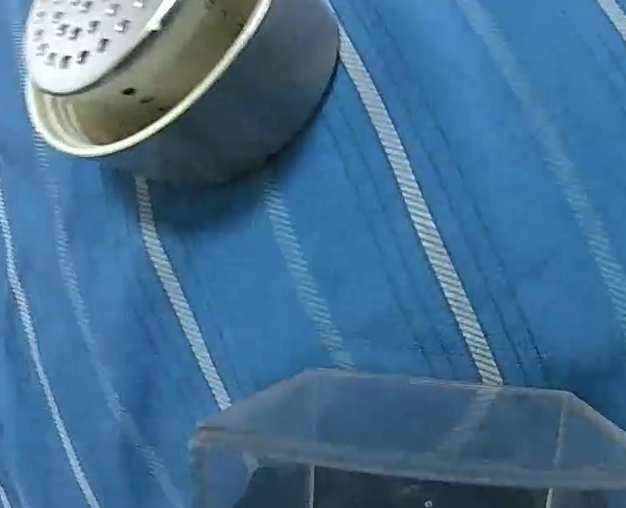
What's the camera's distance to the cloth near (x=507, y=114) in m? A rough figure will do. 0.11
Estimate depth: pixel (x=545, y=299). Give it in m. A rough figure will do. 0.10
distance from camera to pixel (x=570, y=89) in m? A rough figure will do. 0.10
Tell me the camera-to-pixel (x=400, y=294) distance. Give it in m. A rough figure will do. 0.11
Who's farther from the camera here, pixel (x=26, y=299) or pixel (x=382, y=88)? pixel (x=26, y=299)
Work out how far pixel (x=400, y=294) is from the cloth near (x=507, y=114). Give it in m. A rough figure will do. 0.05
